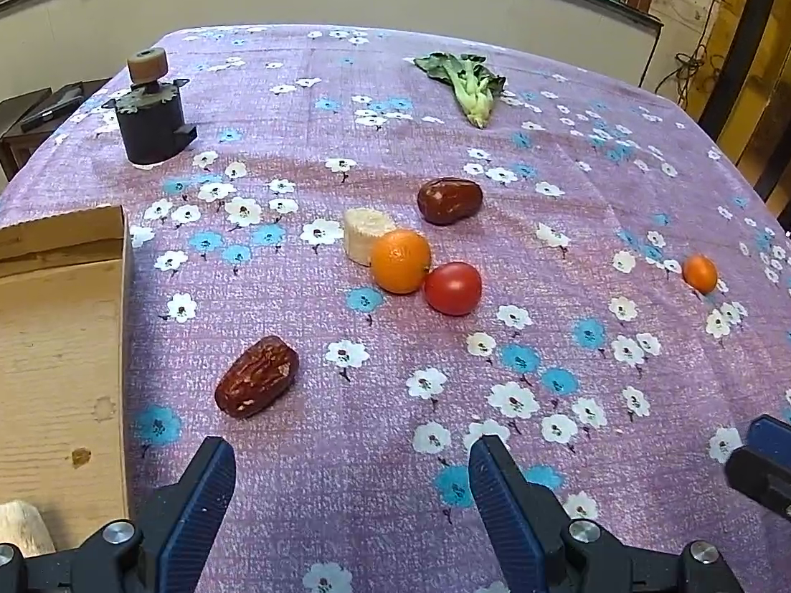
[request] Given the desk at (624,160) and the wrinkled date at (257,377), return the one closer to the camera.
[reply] the wrinkled date
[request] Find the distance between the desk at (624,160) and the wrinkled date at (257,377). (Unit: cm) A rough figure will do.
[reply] 45cm
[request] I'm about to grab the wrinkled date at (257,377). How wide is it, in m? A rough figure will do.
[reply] 0.03m
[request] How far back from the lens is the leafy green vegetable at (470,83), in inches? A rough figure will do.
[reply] 16in
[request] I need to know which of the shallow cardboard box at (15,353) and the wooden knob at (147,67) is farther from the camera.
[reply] the wooden knob
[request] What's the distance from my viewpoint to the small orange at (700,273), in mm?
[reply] 271mm
